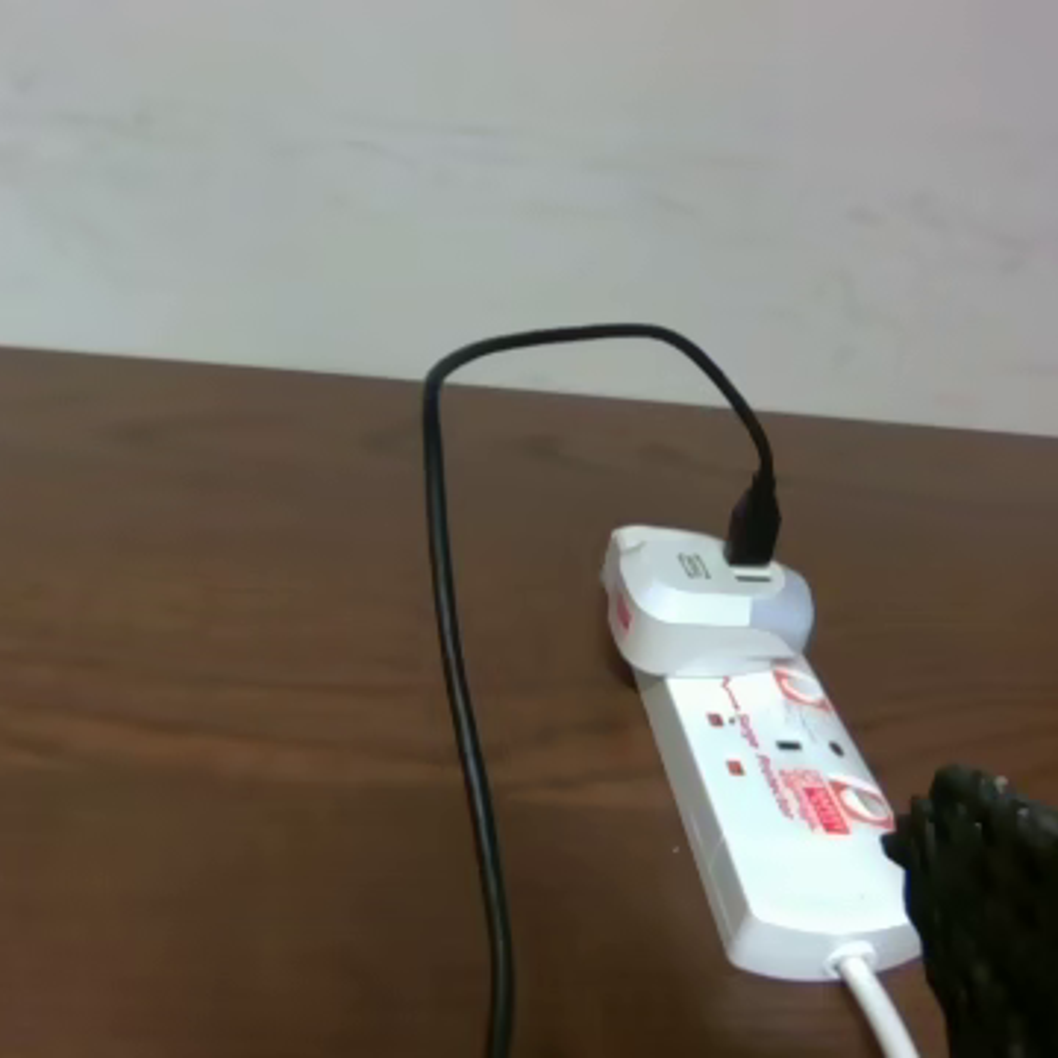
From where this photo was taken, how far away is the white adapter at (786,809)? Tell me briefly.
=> The camera is 0.30 metres from the white adapter at (786,809).
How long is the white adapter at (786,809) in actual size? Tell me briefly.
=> About 0.16 metres, I think.
